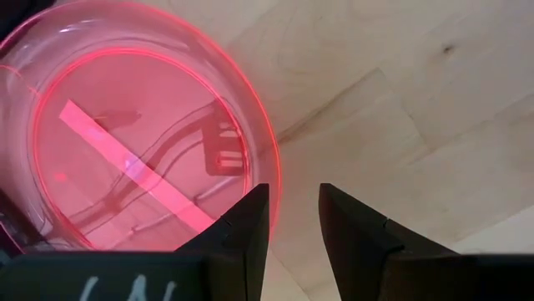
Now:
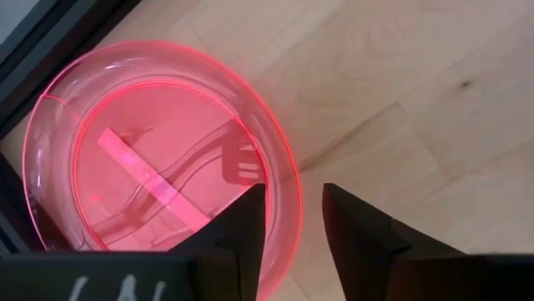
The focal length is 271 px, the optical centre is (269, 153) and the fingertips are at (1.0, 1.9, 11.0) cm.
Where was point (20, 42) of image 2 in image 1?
out of view
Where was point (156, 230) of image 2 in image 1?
[137, 216]
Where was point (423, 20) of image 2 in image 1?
out of view
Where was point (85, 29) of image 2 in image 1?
out of view
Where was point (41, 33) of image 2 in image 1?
out of view
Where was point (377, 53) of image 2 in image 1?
[358, 16]
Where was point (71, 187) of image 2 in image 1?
[31, 167]
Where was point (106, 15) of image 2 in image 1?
out of view
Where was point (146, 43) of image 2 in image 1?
[106, 2]
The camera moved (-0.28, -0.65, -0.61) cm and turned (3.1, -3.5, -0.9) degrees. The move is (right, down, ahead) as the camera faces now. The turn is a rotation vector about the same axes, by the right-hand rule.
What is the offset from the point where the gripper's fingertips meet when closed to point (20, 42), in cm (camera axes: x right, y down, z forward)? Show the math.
Same point in image 1: out of view, so can't triangulate
Depth by eye ≈ 13.3 cm
Right of the camera ≈ -12.4 cm
Down from the camera ≈ -5.5 cm
Offset = (right, down, depth) − fingertips = (-12.4, -5.5, 13.3) − (1.0, 1.9, 11.0) = (-13.4, -7.4, 2.3) cm
Between the fingers? no
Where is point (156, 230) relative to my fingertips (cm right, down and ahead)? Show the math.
Same point in image 1: (137, 216)
Lens distortion: small
Without the rotation = (137, 216) rotated by (-3.1, 3.5, 0.9) degrees = (154, 228)
Parallax in x = 154 − 156 = -2 px, too small to triangulate
Depth by eye ≈ 15.5 cm
Right of the camera = (x − centre x) × depth ÷ focal length = (156 − 269) × 15.5 ÷ 271 = -6.5 cm
Down from the camera = (y − centre y) × depth ÷ focal length = (230 − 153) × 15.5 ÷ 271 = 4.4 cm
Offset = (right, down, depth) − fingertips = (-6.5, 4.4, 15.5) − (1.0, 1.9, 11.0) = (-7.5, 2.5, 4.5) cm
Between the fingers? no
